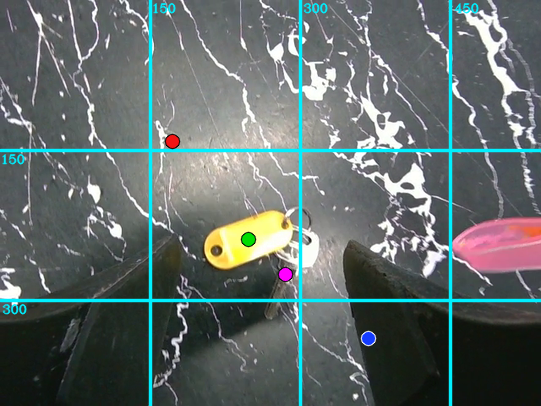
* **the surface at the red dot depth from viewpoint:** 17.5 centimeters
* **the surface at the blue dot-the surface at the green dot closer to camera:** the surface at the blue dot
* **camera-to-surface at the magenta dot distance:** 18.6 centimeters
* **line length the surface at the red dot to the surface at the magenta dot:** 9.5 centimeters
